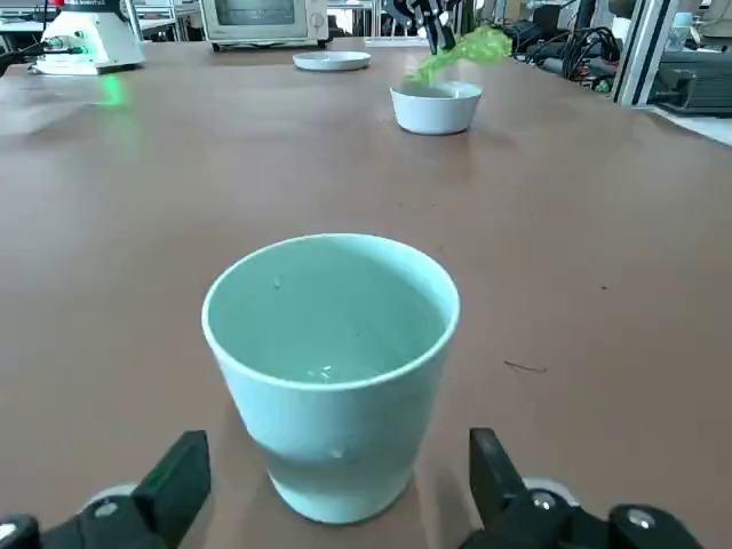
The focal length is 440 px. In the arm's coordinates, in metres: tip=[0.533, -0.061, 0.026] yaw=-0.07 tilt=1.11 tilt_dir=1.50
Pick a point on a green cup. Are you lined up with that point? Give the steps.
Green cup: at (333, 400)
Going straight down, the gripper lands at: (346, 480)
Error right in the picture ≈ 0.000 m
Error up in the picture ≈ -0.028 m (measured parallel to the ground, though from here the point appears above the landing spot)
Picture right, in the arm's axes = (cos(yaw), sin(yaw)) = (cos(-0.07), sin(-0.07)) = (0.998, -0.070)
Picture up, in the arm's axes = (-sin(yaw), cos(yaw)) = (0.070, 0.998)
Move = error right × picture right + error up × picture up = 0.000 × (0.998, -0.070) + (-0.028) × (0.070, 0.998) = (-0.002, -0.028) m
New position = tip + move = (0.533, -0.061) + (-0.002, -0.028) = (0.531, -0.089) m
Length of the move = √((-0.002)² + (-0.028)²) = 0.028 m
Lined up (within 0.02 m)? 0.028 ≥ 0.02, so no
